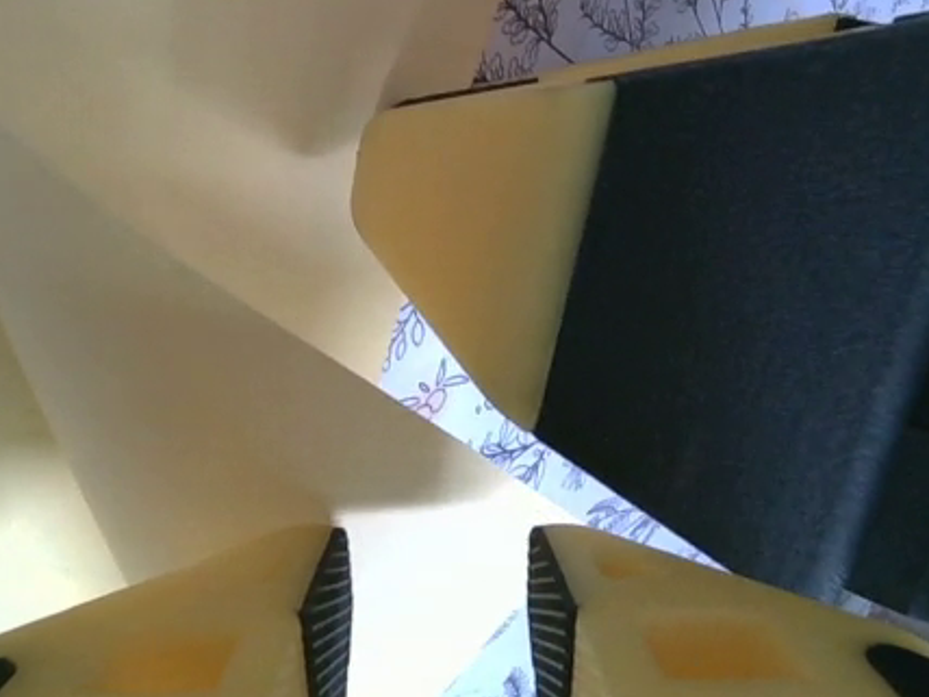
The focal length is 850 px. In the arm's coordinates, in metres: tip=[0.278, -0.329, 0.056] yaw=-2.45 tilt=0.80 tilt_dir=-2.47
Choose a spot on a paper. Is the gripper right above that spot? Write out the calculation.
Paper: pixel (51, 55)
Going straight down, the gripper lands at: (235, 410)
Offset right in the image: about -0.016 m
Offset up in the image: about 0.053 m
Image right, in the arm's axes = (cos(yaw), sin(yaw)) = (cos(-2.45), sin(-2.45)) = (-0.770, -0.638)
Image up, in the arm's axes = (-sin(yaw), cos(yaw)) = (0.638, -0.770)
Move = offset right * image right + offset up * image up = -0.016 * (-0.770, -0.638) + 0.053 * (0.638, -0.770) = (0.046, -0.031) m
New position = tip + move = (0.278, -0.329) + (0.046, -0.031) = (0.324, -0.360) m
Distance to move = sqrt(0.046^2 + (-0.031)^2) = 0.055 m
Lined up (within 0.02 m)? 0.055 >= 0.02, so no
